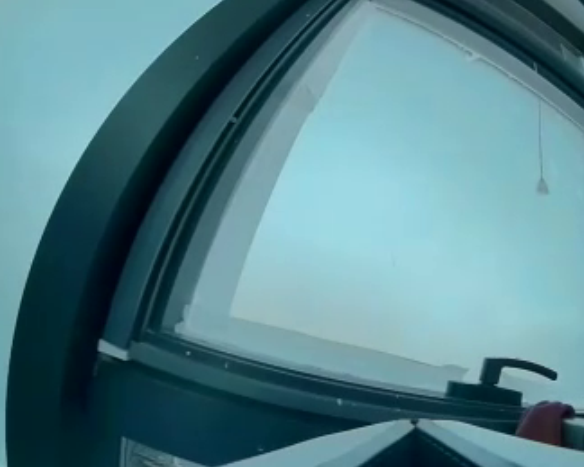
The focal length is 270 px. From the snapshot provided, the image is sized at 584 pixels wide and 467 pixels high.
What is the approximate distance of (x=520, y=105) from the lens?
469 mm

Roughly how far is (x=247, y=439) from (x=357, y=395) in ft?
0.359

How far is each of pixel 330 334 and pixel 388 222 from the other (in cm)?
16.9

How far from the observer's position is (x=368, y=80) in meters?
0.460

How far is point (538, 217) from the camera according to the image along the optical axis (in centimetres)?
36.2

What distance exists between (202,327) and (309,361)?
12.9 centimetres

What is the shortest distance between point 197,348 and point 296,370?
0.097m

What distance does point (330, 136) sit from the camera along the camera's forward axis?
41.1 cm

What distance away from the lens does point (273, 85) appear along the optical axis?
1.228 ft

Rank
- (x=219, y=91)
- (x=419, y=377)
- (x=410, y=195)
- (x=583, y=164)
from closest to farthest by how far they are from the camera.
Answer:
(x=419, y=377) < (x=219, y=91) < (x=410, y=195) < (x=583, y=164)

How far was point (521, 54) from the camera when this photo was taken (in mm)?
434

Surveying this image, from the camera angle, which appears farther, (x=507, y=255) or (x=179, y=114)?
(x=507, y=255)

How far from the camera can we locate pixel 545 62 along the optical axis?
0.417 metres

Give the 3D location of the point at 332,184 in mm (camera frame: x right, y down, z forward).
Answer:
(53, -67, 381)

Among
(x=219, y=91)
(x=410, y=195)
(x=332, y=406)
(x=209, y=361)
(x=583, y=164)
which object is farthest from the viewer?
(x=583, y=164)

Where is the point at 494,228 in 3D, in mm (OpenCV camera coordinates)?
(313, -22, 354)

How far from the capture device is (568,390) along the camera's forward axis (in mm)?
241

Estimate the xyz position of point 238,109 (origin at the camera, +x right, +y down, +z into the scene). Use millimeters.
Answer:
(-67, -143, 334)

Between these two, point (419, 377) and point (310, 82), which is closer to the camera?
point (419, 377)

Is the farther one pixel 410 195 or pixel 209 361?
pixel 410 195

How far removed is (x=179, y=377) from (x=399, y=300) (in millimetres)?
257

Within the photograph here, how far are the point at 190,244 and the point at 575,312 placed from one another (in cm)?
61.0

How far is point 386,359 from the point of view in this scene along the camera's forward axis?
292 millimetres
